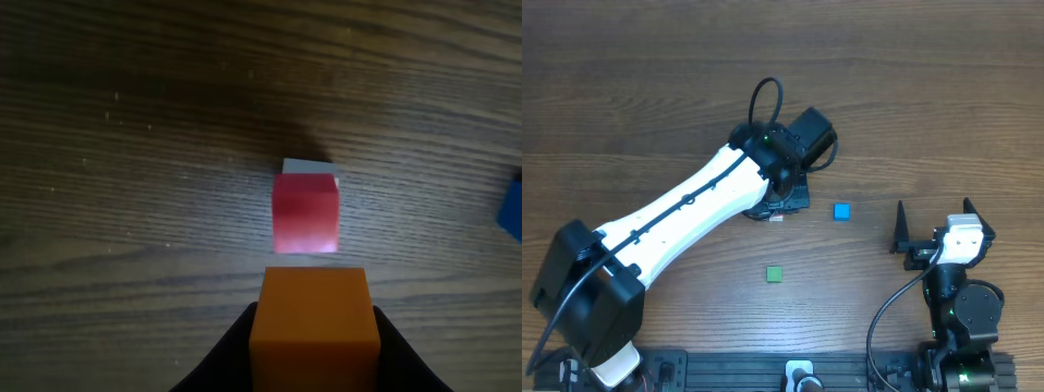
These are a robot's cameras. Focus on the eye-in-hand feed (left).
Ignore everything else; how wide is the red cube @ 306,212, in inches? 1.0 inches.
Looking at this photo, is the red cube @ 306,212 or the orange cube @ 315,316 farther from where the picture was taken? The red cube.
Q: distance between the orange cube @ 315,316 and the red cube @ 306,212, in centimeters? 6.4 centimeters.
